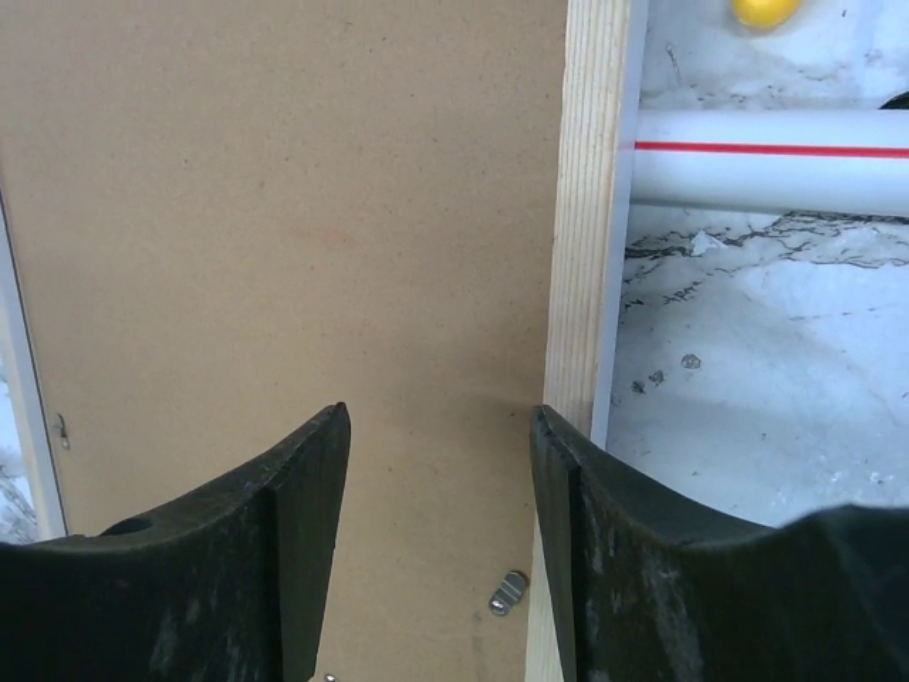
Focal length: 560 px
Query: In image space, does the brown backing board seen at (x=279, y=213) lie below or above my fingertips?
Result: The brown backing board seen at (x=279, y=213) appears above the fingertips in the photo.
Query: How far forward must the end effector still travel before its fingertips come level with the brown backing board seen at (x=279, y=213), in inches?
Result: Along the tool axis, the brown backing board seen at (x=279, y=213) sits beyond the tool tip by 3.4 in.
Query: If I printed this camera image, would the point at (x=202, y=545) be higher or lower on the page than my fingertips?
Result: In the camera image, the point at (x=202, y=545) appears lower than the fingertips.
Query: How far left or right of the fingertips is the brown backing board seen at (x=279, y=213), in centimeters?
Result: The off-center distance of the brown backing board seen at (x=279, y=213) from the gripper centerline is 6.0 cm to the left.
